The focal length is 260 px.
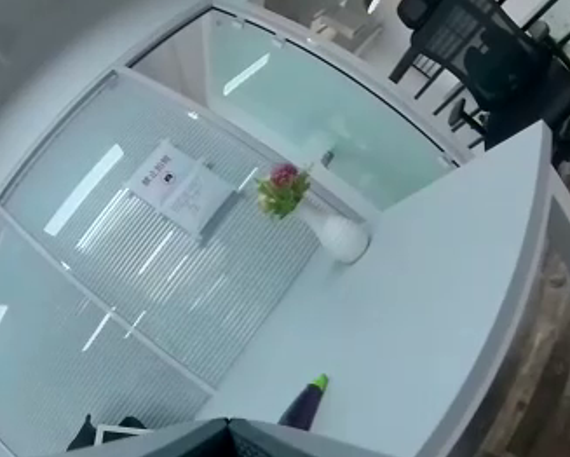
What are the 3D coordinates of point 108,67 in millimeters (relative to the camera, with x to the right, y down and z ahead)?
(-1091, -1147, 1456)

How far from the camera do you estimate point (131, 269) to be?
114.2 cm

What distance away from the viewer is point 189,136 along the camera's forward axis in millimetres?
1427

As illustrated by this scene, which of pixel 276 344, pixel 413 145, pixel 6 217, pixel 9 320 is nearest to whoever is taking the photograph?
pixel 276 344

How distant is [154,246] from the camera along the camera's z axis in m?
1.20

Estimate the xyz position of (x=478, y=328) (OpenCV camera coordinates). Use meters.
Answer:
(0.196, 0.087, 0.226)

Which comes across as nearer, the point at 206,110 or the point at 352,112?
the point at 206,110

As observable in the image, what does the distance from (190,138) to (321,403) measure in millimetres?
1449

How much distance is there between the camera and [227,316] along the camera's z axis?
3.858 ft

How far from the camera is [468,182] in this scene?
1.465 ft

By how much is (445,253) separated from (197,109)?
151.6cm

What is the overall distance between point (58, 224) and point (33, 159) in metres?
0.52

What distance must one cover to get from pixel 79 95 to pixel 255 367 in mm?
1879

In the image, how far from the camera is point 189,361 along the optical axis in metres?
1.07

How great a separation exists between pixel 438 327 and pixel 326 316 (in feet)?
1.14

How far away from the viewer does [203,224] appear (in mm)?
1284

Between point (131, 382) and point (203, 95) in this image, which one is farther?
point (203, 95)

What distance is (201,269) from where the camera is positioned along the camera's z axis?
1218 mm

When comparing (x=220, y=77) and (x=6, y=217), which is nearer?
(x=6, y=217)

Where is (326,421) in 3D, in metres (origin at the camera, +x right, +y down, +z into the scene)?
(0.068, 0.259, 0.303)

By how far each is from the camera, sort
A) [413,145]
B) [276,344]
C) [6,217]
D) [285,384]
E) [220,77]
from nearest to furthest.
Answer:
[285,384] → [276,344] → [6,217] → [220,77] → [413,145]

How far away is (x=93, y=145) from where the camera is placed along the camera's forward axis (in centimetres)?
129.8

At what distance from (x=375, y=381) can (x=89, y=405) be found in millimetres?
1399
